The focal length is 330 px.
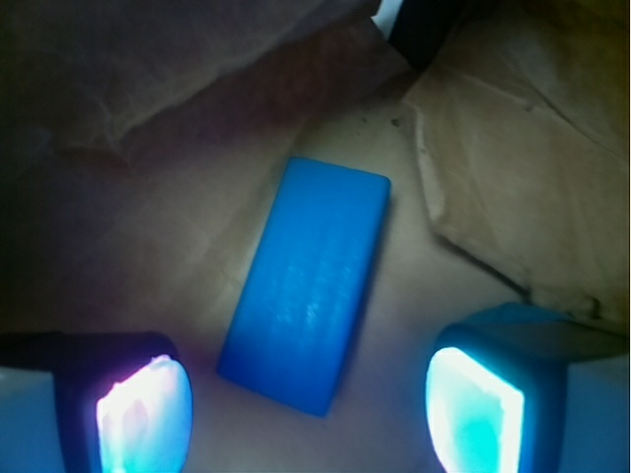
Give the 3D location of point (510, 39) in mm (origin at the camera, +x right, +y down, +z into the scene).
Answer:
(62, -59, 89)

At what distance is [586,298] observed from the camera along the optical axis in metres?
0.079

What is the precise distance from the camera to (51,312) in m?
0.079

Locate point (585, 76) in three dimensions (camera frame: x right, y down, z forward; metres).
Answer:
(0.084, -0.048, 0.085)

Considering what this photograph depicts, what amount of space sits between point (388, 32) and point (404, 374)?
3.99 inches

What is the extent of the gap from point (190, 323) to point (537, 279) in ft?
0.322

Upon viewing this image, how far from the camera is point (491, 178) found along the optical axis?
91mm

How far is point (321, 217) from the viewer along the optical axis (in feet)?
0.283

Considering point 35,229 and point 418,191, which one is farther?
point 418,191

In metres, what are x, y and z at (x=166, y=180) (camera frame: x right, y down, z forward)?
(-0.037, -0.017, 0.088)

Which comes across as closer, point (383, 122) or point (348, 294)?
point (348, 294)

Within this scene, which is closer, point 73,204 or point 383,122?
point 73,204

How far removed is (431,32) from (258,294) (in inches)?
3.67

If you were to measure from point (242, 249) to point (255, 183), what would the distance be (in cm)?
2.1

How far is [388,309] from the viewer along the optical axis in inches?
3.54

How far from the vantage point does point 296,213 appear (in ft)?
0.289

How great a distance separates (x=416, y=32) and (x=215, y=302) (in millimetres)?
103

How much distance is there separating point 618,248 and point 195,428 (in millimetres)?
129

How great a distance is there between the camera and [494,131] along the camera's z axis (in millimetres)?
93

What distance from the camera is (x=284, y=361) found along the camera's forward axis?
79 mm

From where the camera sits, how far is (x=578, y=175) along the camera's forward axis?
0.087m
